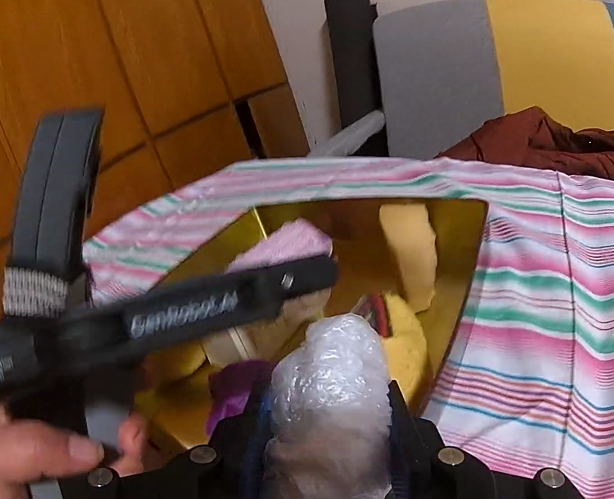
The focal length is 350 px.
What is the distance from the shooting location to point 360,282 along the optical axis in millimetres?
301

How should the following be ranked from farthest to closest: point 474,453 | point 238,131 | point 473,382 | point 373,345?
point 238,131 > point 473,382 > point 474,453 > point 373,345

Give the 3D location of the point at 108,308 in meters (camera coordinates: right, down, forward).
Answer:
(-0.057, 0.015, 0.087)

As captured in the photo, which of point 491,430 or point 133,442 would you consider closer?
point 133,442

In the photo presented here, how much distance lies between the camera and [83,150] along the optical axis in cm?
10.4

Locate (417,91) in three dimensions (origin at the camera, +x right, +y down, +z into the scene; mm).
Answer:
(320, -485, 934)

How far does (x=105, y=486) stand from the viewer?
56mm

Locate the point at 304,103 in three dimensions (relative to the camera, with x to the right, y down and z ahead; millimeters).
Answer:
(-18, -657, 1468)

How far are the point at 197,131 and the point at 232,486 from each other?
112.5cm

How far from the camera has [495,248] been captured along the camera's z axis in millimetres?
278

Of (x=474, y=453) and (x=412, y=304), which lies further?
(x=412, y=304)

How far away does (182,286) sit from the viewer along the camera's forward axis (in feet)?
0.332

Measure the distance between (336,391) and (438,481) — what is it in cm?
3.9

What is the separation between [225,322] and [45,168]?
0.086m

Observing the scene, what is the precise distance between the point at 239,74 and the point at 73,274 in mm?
1270

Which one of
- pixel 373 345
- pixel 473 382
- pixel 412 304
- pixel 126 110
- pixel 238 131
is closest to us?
pixel 373 345

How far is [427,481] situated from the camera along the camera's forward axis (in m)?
0.065

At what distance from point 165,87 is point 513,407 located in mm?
1105

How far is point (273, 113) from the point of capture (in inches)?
52.66

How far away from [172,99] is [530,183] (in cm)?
97.6

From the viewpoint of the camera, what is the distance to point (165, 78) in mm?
910

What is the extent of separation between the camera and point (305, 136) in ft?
5.057

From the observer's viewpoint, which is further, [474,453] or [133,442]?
[474,453]
